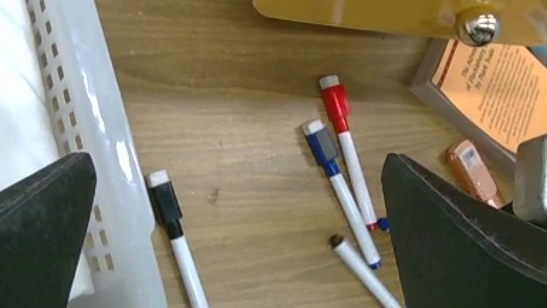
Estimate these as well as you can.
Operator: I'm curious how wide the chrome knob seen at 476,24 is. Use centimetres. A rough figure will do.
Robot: Roughly 2 cm.
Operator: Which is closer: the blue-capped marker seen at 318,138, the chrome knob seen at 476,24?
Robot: The chrome knob.
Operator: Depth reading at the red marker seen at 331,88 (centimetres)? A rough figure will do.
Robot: Roughly 40 cm.
